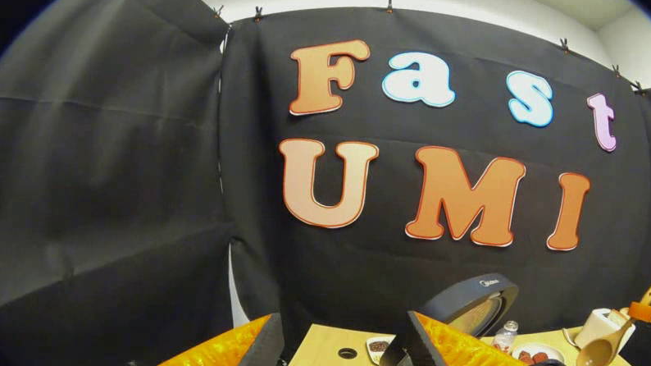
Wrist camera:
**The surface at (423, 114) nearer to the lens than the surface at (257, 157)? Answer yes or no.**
Yes.

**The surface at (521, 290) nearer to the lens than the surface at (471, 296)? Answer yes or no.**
No.

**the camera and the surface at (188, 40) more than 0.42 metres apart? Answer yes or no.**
Yes.

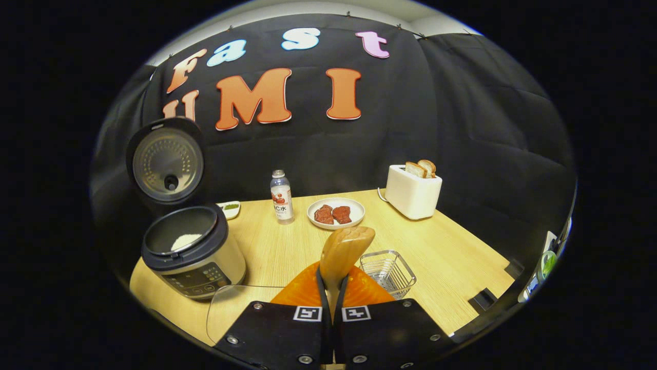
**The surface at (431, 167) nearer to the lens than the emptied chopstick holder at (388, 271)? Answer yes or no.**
No.

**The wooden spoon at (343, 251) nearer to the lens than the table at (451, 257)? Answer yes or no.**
Yes.

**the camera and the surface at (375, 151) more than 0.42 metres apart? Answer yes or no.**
Yes.

